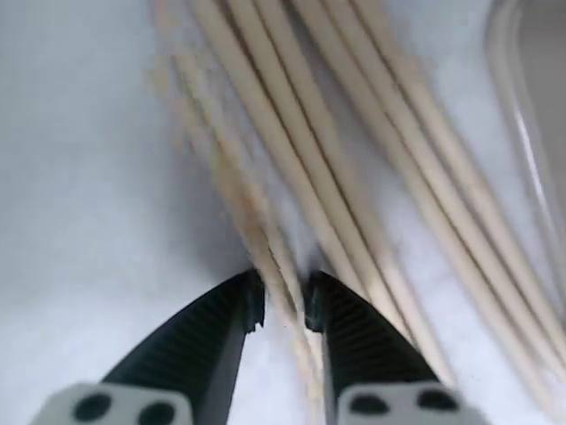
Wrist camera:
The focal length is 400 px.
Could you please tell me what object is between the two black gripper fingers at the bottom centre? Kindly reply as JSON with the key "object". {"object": "thin, pale tan stick-like item"}
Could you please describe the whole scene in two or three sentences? A close, slightly blurry view shows several thin, light tan sticks resembling chopsticks lying diagonally on a pale surface. A gripper with two black fingers reaches in from the bottom around one of the slender items. Part of a grey object with a rounded, shiny rim shows at the upper right.
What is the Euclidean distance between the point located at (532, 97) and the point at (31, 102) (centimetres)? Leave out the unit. 15.5
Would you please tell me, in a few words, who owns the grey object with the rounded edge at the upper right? Can't tell from the photo.
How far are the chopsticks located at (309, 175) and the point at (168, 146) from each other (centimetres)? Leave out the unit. 4.5
